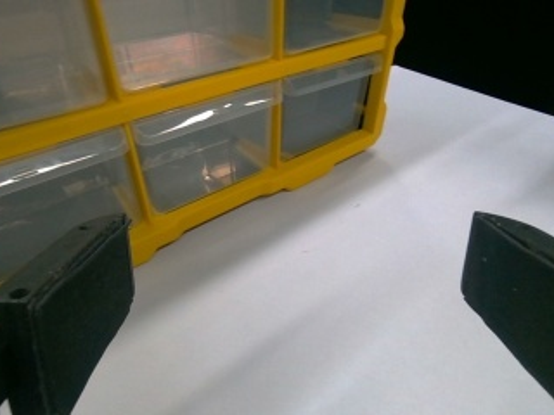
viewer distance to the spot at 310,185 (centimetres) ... 35.8
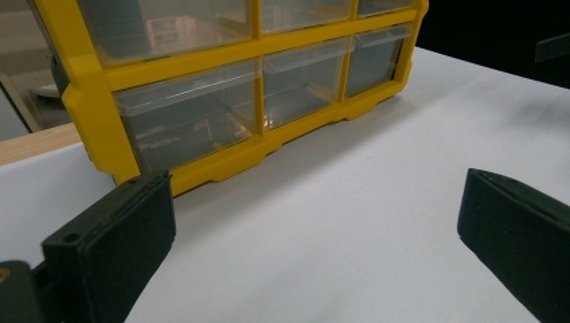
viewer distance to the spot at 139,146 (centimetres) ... 22.3
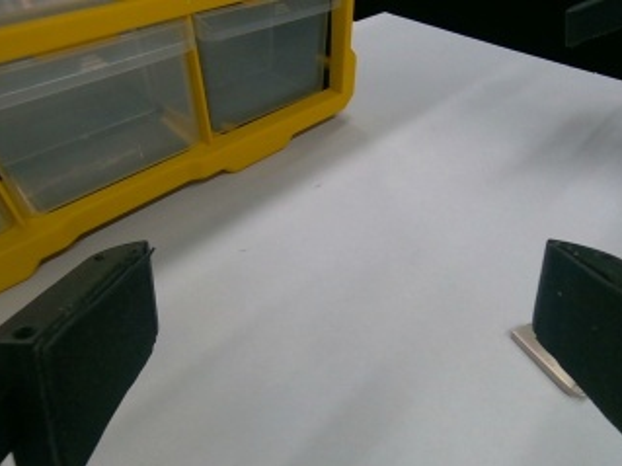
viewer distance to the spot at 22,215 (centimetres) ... 22.0
